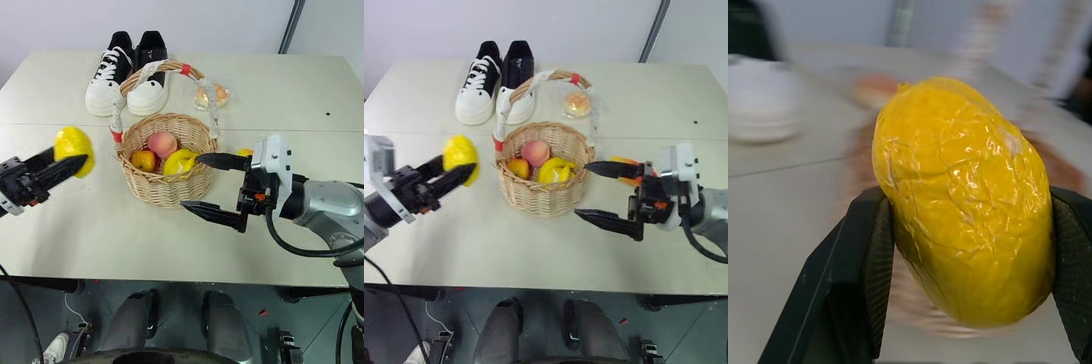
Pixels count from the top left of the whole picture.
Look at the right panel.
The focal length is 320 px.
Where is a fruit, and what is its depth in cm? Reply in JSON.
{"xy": [960, 202], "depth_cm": 7.6}
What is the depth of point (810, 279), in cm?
6.3
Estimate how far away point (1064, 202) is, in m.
0.08
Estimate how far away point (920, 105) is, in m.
0.08
